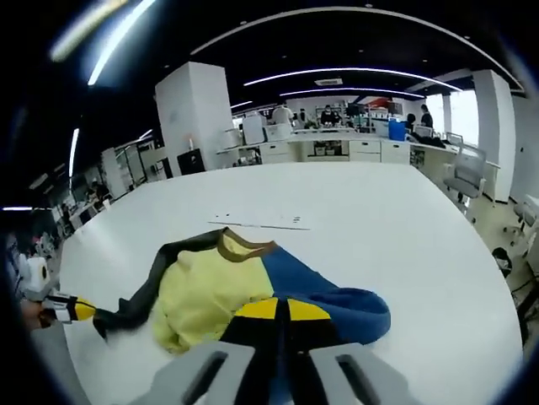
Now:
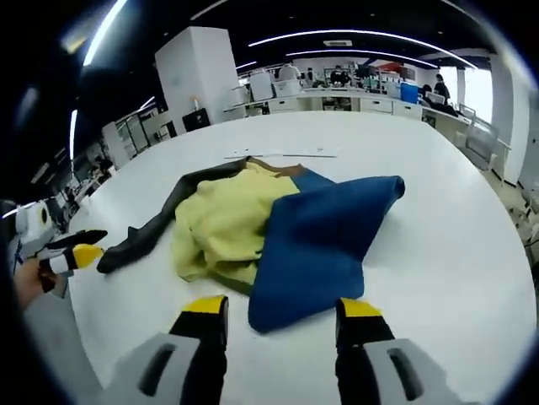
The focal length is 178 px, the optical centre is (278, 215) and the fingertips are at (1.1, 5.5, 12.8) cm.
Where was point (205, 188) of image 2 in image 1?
[184, 262]
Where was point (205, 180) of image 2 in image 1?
[184, 250]
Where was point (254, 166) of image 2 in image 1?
[230, 241]
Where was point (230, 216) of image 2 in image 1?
[197, 314]
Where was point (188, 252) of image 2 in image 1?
[166, 333]
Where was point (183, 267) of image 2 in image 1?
[164, 342]
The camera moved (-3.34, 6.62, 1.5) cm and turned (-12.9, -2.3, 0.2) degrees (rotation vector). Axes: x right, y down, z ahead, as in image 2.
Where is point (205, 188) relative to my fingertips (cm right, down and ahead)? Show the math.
Match in image 1: (184, 262)
Lens distortion: too large to triangulate
Depth by eye ≈ 28.3 cm
Right of the camera ≈ -12.3 cm
Down from the camera ≈ -4.6 cm
From the fingertips = (right, down, depth) - fingertips = (-12.3, -4.6, 28.3) - (1.1, 5.5, 12.8) = (-13.4, -10.1, 15.5) cm
Would the fingertips close on that exact spot? no
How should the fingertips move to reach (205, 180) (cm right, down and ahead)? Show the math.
Match in image 1: (184, 250)
Lens distortion: too large to triangulate
Depth by eye ≈ 30.9 cm
Right of the camera ≈ -13.7 cm
Down from the camera ≈ -6.5 cm
From the fingertips = (right, down, depth) - fingertips = (-13.7, -6.5, 30.9) - (1.1, 5.5, 12.8) = (-14.8, -12.0, 18.1) cm
Would the fingertips close on that exact spot? no
